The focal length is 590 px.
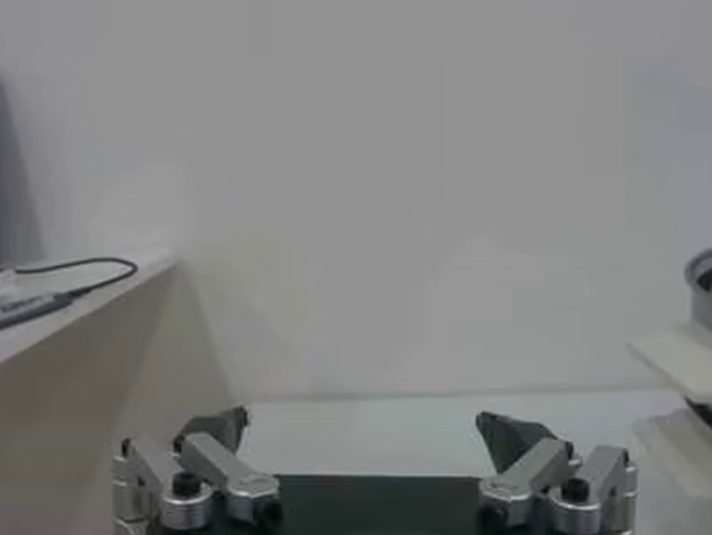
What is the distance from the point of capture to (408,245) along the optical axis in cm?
70.2

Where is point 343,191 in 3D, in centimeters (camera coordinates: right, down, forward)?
(-1.5, -9.0, 70.0)

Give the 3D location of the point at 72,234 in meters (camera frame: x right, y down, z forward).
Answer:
(-0.367, -0.043, 0.752)

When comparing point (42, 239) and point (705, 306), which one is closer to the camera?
point (705, 306)

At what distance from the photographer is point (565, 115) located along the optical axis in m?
0.657

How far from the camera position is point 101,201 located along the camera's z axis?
74.0 cm

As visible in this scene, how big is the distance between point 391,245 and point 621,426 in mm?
315

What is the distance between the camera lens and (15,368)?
796 millimetres

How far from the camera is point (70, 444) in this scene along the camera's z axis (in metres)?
0.809

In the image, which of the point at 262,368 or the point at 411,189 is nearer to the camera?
the point at 411,189

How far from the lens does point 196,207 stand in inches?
28.57

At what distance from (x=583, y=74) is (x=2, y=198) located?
72.5cm

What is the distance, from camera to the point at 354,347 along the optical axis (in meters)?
0.731

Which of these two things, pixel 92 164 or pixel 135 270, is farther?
pixel 92 164

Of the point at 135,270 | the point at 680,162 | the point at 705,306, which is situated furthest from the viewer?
the point at 680,162

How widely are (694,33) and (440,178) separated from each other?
304 millimetres

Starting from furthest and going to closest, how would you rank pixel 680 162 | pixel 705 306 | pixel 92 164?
pixel 92 164, pixel 680 162, pixel 705 306

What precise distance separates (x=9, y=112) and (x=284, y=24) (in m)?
0.370

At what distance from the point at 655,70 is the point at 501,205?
213 millimetres

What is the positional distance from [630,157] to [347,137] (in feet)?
1.038

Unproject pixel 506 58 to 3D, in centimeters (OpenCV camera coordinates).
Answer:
(16.6, -23.0, 65.5)

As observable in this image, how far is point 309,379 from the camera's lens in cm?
74.6

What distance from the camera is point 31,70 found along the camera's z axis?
0.722 m
